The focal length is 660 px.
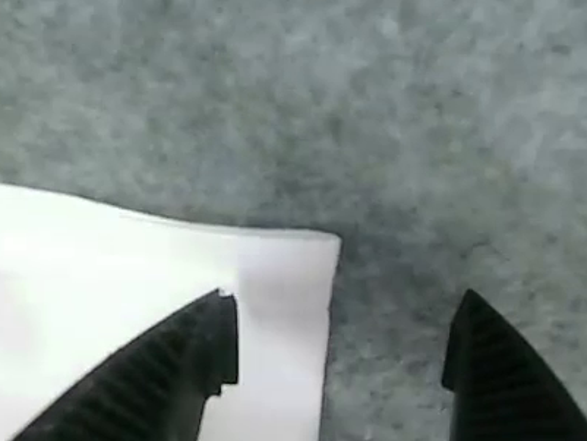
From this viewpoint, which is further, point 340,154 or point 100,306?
point 100,306

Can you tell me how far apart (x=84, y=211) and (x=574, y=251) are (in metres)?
0.09

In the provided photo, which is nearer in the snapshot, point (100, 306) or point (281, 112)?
point (281, 112)

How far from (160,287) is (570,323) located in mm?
84

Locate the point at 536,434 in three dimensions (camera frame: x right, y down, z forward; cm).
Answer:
(3.4, 3.0, 9.3)

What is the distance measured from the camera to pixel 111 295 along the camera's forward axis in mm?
141

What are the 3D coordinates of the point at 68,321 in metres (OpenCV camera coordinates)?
(-0.050, 0.022, 0.147)

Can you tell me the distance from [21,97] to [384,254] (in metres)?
0.07

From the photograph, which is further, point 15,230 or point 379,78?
point 15,230

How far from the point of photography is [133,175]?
123 mm

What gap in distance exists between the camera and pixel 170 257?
134 millimetres

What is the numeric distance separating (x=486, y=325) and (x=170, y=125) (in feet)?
0.22

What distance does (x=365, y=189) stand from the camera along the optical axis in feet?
0.40

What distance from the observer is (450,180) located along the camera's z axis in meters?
0.12

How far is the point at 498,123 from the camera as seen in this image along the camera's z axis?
112mm

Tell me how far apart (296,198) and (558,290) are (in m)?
0.05

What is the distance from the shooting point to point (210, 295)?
5.29 inches

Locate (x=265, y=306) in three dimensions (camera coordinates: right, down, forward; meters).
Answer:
(-0.006, 0.018, 0.139)

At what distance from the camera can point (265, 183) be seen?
122 mm

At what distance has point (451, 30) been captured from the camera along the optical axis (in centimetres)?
10.4

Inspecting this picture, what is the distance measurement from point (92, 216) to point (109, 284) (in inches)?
0.70
